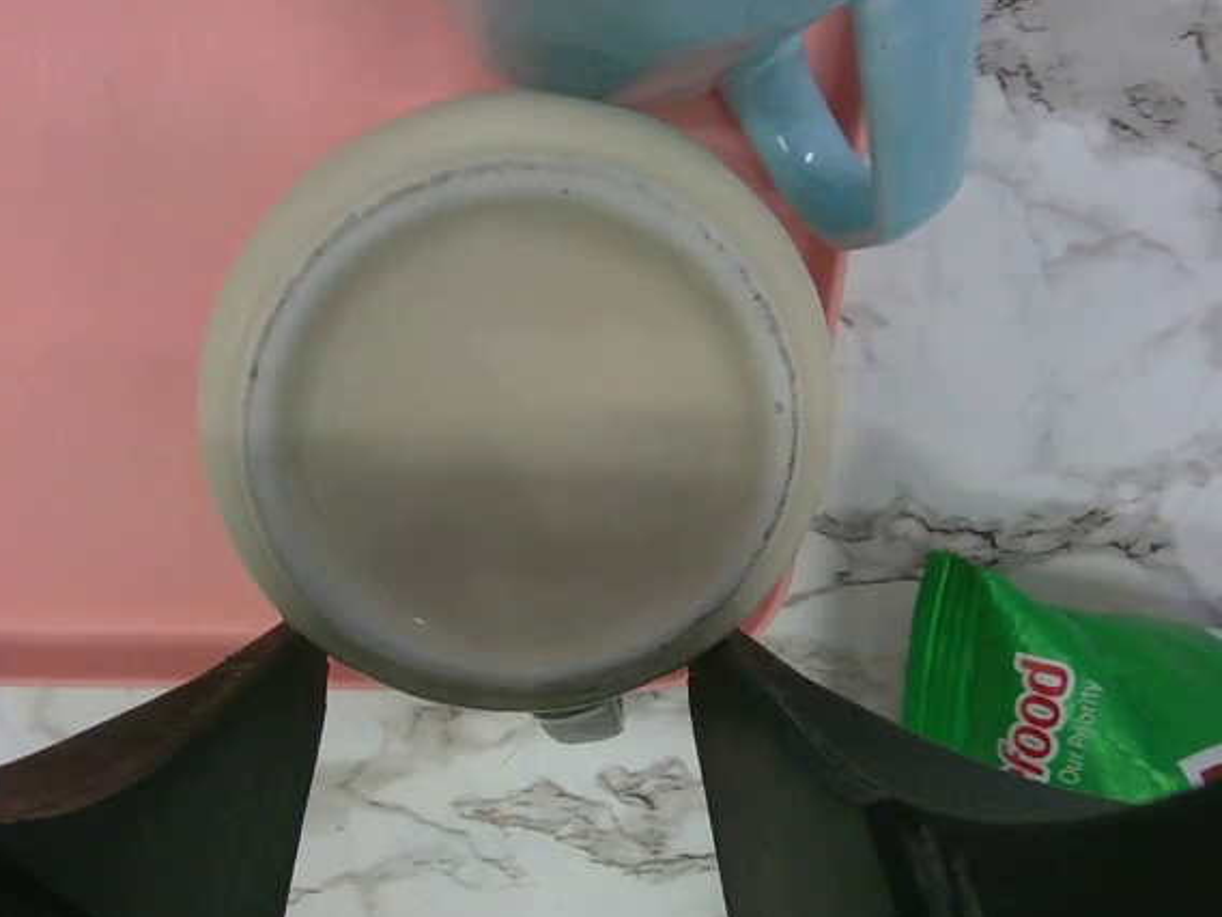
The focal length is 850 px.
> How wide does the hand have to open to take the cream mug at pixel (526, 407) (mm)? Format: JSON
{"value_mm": 79}
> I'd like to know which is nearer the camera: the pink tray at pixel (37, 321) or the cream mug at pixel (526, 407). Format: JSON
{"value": "cream mug"}
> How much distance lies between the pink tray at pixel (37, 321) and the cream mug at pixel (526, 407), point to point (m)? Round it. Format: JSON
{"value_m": 0.13}
